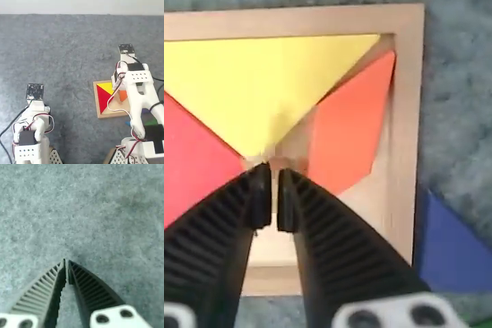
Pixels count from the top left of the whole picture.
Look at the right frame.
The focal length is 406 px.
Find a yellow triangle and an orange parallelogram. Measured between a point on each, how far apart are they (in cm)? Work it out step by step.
Yellow triangle: at (247, 82), depth ~ 15.1 cm
Orange parallelogram: at (347, 126), depth ~ 15.6 cm
Difference across the image ~ 4.1 cm
Depth difference = 15.6 - 15.1 = 0.5 cm
Total distance = sqrt(difference across the image**2 + depth difference**2) = sqrt(4.1**2 + 0.5**2) = 4.1 cm
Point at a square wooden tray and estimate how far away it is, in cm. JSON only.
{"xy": [410, 123], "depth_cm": 15.7}
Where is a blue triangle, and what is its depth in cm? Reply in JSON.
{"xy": [454, 251], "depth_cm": 17.0}
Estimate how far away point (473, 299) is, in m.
0.185
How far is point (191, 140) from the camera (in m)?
0.158
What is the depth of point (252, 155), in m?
0.159
